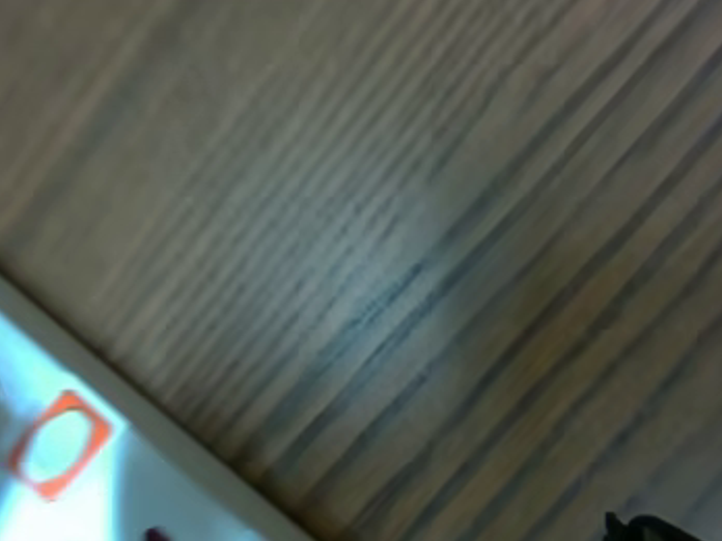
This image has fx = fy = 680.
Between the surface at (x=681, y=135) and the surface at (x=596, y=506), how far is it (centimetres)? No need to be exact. 8 cm
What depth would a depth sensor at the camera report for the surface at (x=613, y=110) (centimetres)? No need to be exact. 15 cm
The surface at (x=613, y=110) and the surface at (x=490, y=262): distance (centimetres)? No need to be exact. 4 cm
